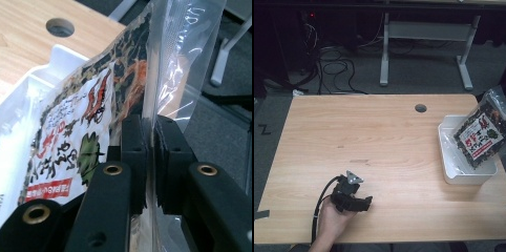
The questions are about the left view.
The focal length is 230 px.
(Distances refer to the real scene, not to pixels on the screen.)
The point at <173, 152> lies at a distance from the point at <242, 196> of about 1.0 inches.
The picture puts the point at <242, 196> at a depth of 2.3 inches.
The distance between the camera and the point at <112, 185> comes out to 2.6 inches.
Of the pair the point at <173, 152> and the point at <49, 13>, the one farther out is the point at <49, 13>.
